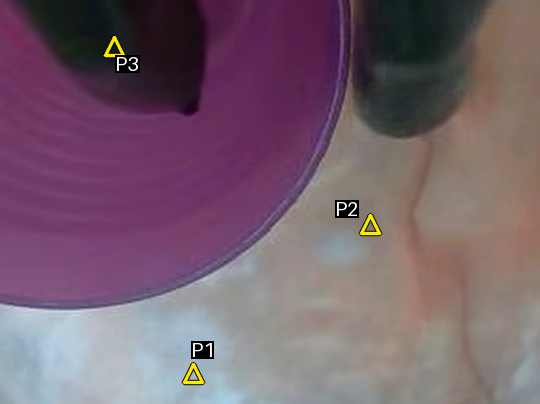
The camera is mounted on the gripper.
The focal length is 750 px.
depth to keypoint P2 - 19.9 centimeters
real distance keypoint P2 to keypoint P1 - 6.7 centimeters
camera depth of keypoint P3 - 7.7 centimeters
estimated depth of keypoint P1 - 21.6 centimeters
